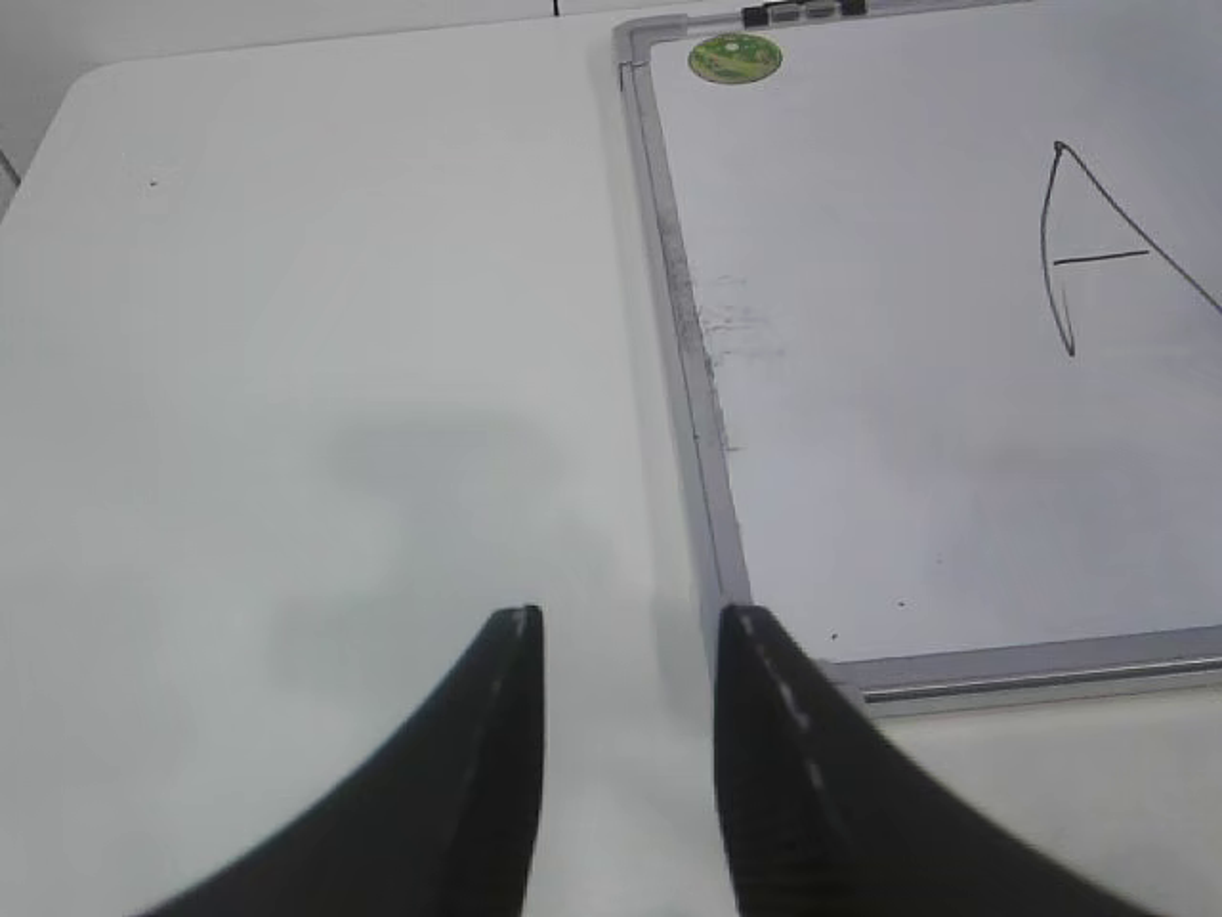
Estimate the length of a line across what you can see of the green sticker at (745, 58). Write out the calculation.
True size ≈ 5.3 cm
Opposite edges: (690, 58), (781, 58)
Apparent size = 781 - 690 = 91 px
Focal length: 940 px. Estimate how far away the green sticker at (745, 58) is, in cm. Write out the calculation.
Depth = focal length · true size / apparent size = 940 · 5.3 / 91 = 54.7 cm
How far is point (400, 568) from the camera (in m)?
0.360
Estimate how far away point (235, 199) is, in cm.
51.6
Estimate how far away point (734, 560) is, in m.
0.346
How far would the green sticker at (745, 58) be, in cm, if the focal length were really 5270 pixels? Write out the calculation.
Depth = focal length · true size / apparent size = 5270 · 5.3 / 91 = 306.9 cm
